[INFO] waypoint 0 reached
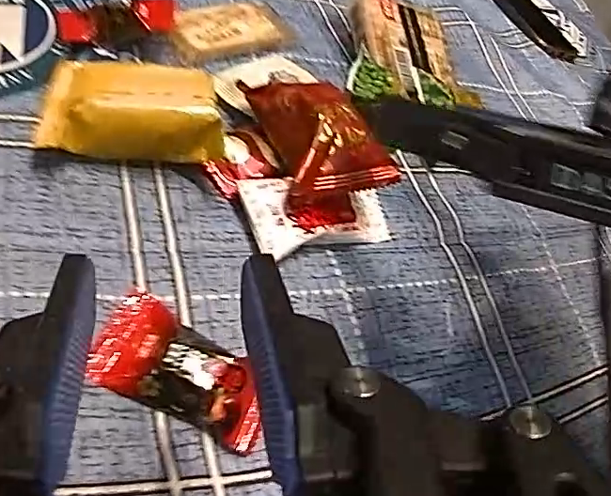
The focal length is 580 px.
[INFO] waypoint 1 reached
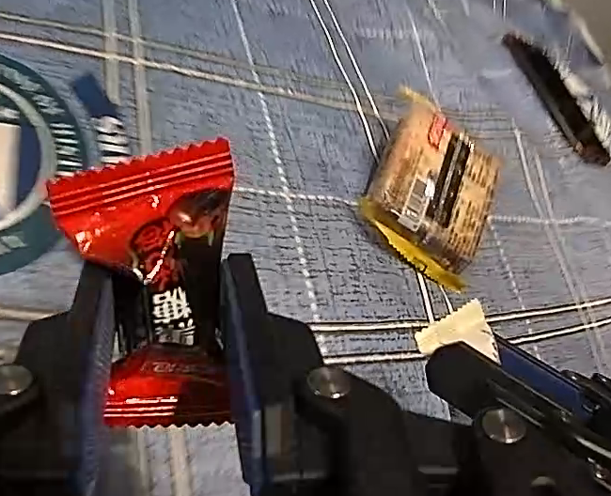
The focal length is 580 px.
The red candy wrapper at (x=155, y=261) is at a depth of 0.11 m.
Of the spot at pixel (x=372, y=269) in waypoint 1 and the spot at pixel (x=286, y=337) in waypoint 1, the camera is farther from the spot at pixel (x=372, y=269) in waypoint 1.
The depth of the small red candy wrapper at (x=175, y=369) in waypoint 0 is 0.18 m.
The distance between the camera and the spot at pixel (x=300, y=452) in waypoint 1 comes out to 0.08 m.
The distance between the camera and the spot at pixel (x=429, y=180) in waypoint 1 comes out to 0.30 m.
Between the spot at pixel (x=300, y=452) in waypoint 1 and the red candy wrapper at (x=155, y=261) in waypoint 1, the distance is 0.05 m.
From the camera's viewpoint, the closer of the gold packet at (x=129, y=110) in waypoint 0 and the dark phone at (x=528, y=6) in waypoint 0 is the gold packet.
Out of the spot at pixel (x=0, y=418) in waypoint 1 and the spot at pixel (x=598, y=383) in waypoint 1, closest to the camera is the spot at pixel (x=0, y=418) in waypoint 1.
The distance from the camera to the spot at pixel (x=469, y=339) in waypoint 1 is 0.20 m.
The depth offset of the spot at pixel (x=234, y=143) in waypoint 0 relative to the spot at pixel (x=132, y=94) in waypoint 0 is 0.04 m.
